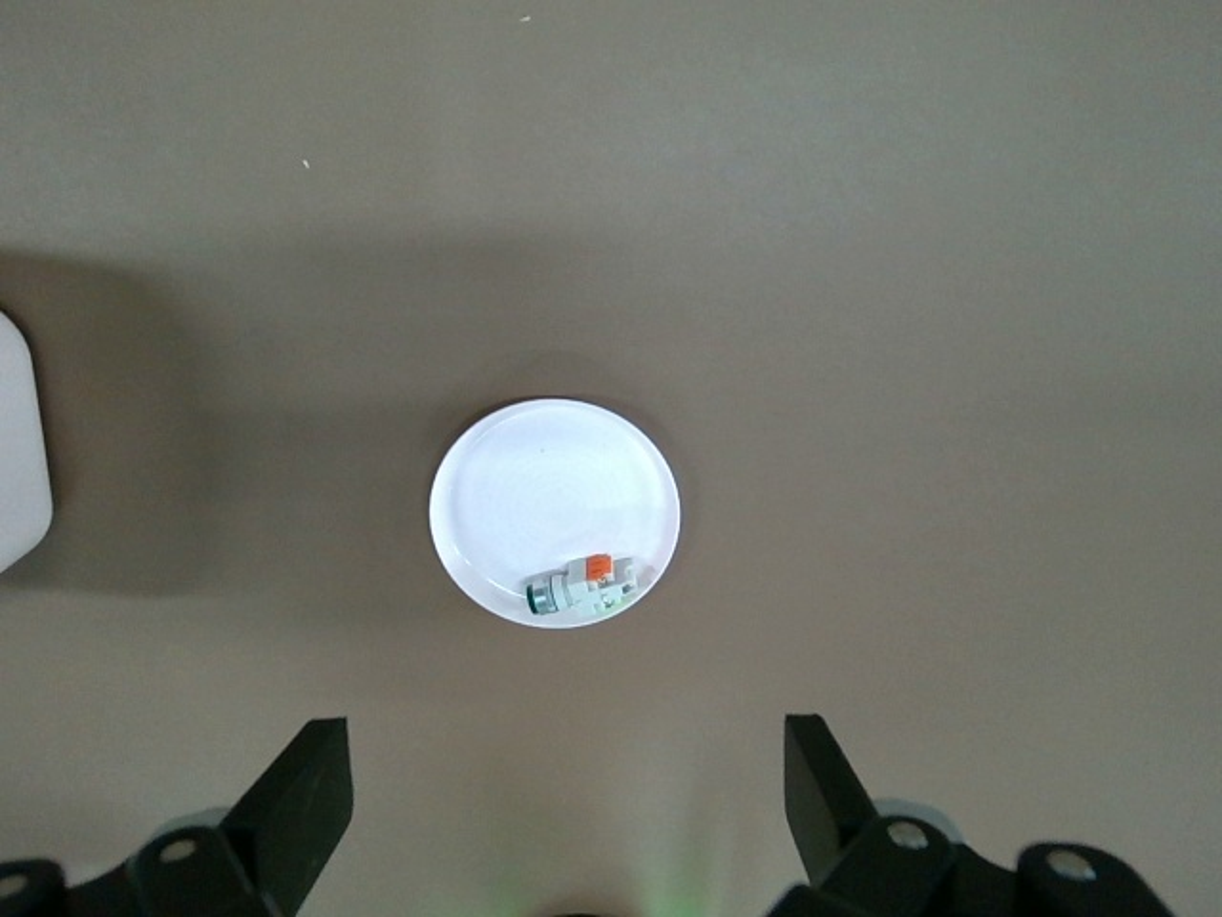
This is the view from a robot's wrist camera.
Verify: width of the pink plate > 34 cm? True or false?
Answer: false
How far into the scene is the box, counting from the camera in centimetres? Round it. Just the number.
Answer: 50
How far off is the pink plate from whoever took this picture in centimetres? Round it. Just the number.
Answer: 56
